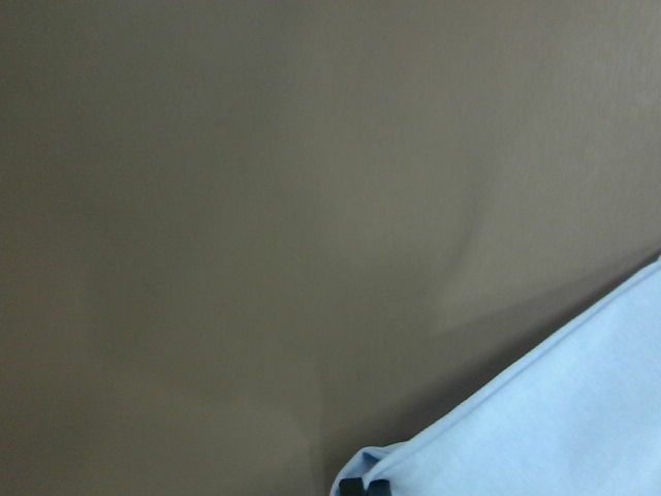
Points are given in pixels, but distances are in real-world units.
* **distance from the point at (500, 247) to the point at (418, 177):** 4.6 cm
* **the point at (61, 124) distance to camera:** 20.8 cm
* **point-to-point distance the point at (163, 314)–the point at (215, 437):** 5.5 cm
* **the point at (163, 314) camera distance:** 20.1 cm
* **the point at (215, 437) distance to camera:** 19.6 cm
* **depth reading for the point at (418, 177):** 21.0 cm
